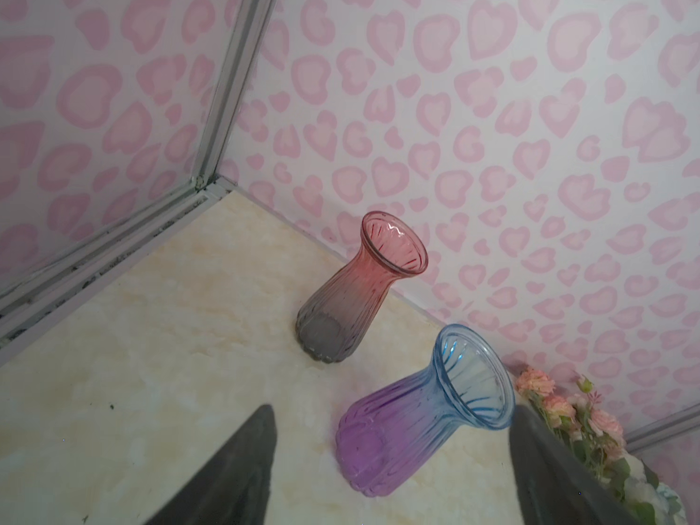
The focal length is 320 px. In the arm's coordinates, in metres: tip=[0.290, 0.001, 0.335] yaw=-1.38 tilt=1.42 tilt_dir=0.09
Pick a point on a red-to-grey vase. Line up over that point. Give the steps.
Red-to-grey vase: pixel (356, 297)
Going straight down, the gripper lands: below the image
Gap right in the image: about 0.083 m
Gap up in the image: about 0.249 m
Image right, in the arm's axes = (cos(yaw), sin(yaw)) = (cos(-1.38), sin(-1.38)) = (0.190, -0.982)
Image up, in the arm's axes = (-sin(yaw), cos(yaw)) = (0.982, 0.190)
Move = gap right * image right + gap up * image up = 0.083 * (0.190, -0.982) + 0.249 * (0.982, 0.190) = (0.260, -0.034) m
Goal = tip + move = (0.290, 0.001) + (0.260, -0.034) = (0.550, -0.033) m
Length of the move = sqrt(0.260^2 + (-0.034)^2) = 0.262 m
Lined up before the move (within 0.02 m)? 0.262 >= 0.02, so no
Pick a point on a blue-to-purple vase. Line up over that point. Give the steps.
Blue-to-purple vase: pixel (415, 425)
Going straight down, the gripper lands: below the image
Gap right in the image: about 0.159 m
Gap up in the image: about 0.112 m
Image right, in the arm's axes = (cos(yaw), sin(yaw)) = (cos(-1.38), sin(-1.38)) = (0.190, -0.982)
Image up, in the arm's axes = (-sin(yaw), cos(yaw)) = (0.982, 0.190)
Move = gap right * image right + gap up * image up = 0.159 * (0.190, -0.982) + 0.112 * (0.982, 0.190) = (0.140, -0.135) m
Goal = tip + move = (0.290, 0.001) + (0.140, -0.135) = (0.430, -0.134) m
Length of the move = sqrt(0.140^2 + (-0.135)^2) = 0.194 m
Lined up before the move (within 0.02 m)? 0.194 >= 0.02, so no
